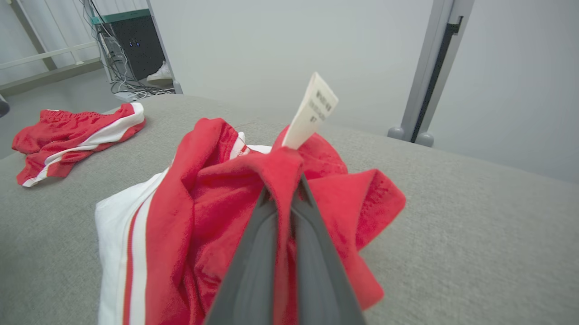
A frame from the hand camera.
How much farther off is the spot at x=138, y=80 than the spot at x=538, y=198 in centimetres? Leave out the unit.
155
Please compare the spot at x=508, y=122 and the spot at x=429, y=168 and say which is nearer to the camera.
spot at x=429, y=168
How distant is the spot at x=429, y=168 from the spot at x=138, y=80 in centimetres? Leave out the unit.
215
Quick check: how far is the spot at x=538, y=198 from the spot at x=465, y=105 in centimetres? Leave out the unit.
32
Is the spot at x=82, y=298 nearer to the camera than the spot at x=69, y=197, or the other way round?
spot at x=82, y=298
i need the depth for the spot at x=465, y=105
(in centimetres) Leave out the unit.
46
What is the Euclidean distance between the spot at x=69, y=197 and the spot at x=508, y=122 in centimetres? Leave out the unit.
74
